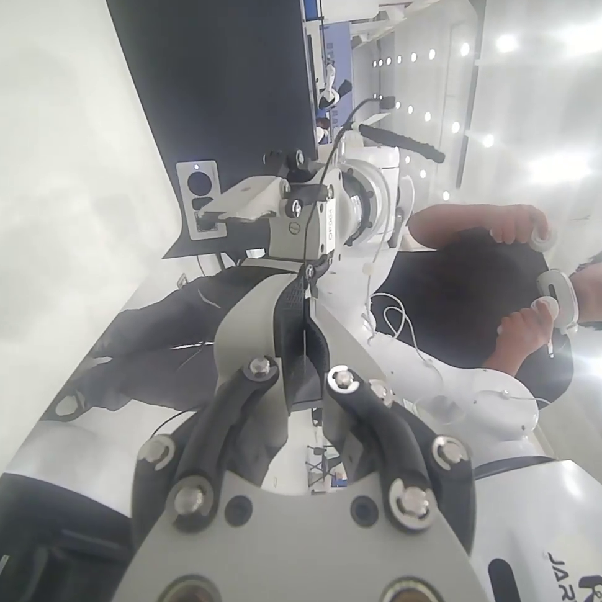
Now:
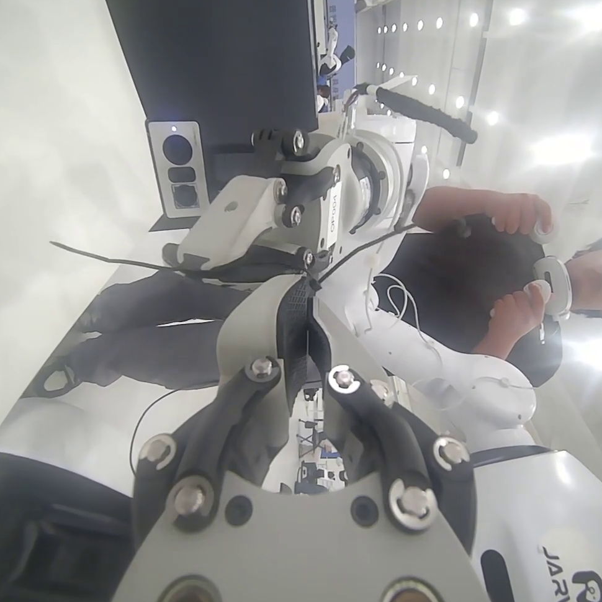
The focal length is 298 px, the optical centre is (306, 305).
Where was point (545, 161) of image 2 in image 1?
[543, 179]
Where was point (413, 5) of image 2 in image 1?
[406, 39]
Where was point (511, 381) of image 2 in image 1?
[512, 393]
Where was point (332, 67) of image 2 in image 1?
[331, 100]
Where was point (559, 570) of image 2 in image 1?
[565, 575]
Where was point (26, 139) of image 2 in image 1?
[56, 177]
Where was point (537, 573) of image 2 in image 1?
[544, 578]
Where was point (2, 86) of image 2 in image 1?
[35, 131]
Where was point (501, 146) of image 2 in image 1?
[498, 167]
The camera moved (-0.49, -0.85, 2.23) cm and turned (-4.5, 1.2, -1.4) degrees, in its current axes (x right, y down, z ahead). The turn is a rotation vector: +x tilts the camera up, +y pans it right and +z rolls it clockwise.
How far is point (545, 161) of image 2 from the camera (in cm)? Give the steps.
Same point in image 1: (543, 179)
Lens distortion: too large to triangulate
Depth: about 393.6 cm
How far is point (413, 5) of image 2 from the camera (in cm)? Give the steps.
Same point in image 1: (406, 39)
Lens distortion: too large to triangulate
Depth: about 522.1 cm
